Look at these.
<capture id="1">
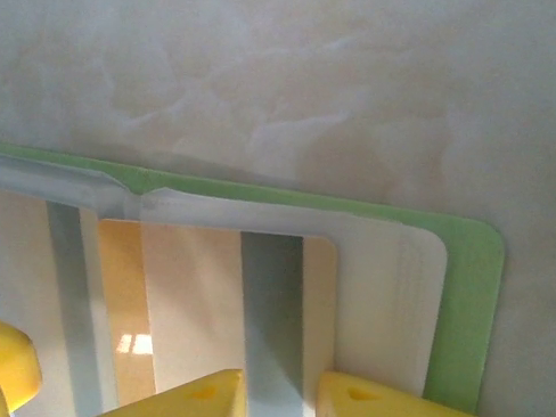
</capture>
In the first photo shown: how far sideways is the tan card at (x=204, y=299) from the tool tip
0.7 inches left
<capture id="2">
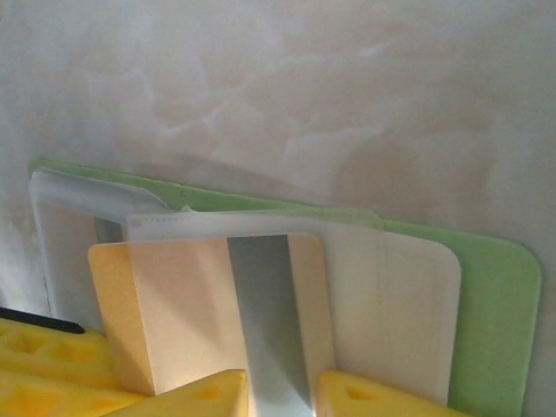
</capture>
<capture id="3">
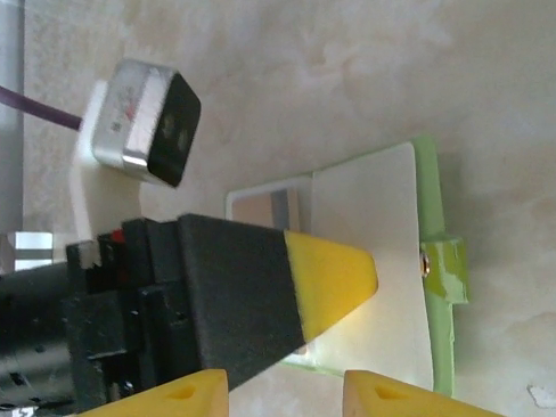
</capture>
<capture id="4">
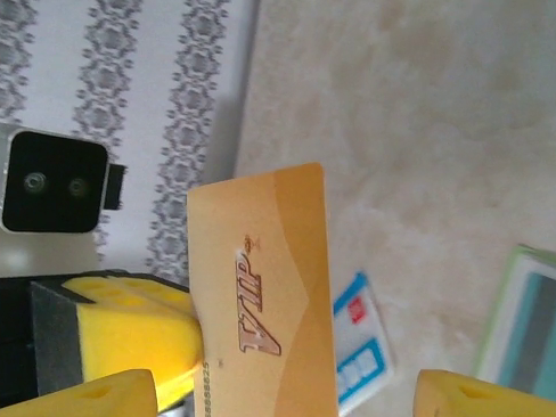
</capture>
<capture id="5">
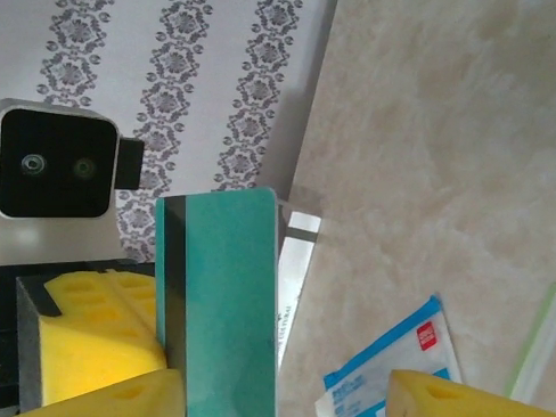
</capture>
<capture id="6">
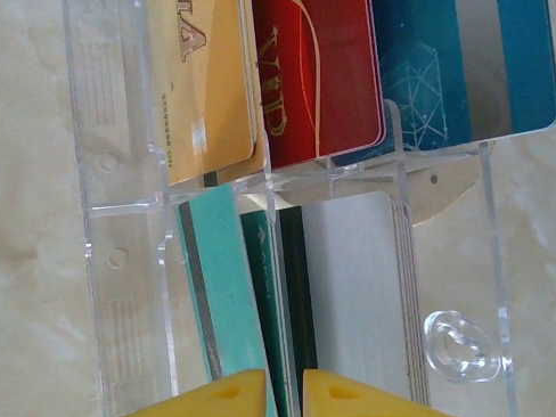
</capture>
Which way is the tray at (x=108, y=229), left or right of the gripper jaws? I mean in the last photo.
left
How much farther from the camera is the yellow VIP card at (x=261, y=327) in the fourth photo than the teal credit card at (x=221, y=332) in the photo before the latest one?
1.2 inches
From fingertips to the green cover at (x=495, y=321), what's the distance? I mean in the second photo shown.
approximately 1.8 inches
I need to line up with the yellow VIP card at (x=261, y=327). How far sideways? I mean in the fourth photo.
0.3 inches left
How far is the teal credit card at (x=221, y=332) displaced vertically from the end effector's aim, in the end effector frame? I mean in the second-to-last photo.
0.4 inches up
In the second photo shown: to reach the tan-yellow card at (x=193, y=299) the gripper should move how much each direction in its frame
0.8 inches left, 0.7 inches up, 0.4 inches forward
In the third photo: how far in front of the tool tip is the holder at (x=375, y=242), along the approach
approximately 3.9 inches
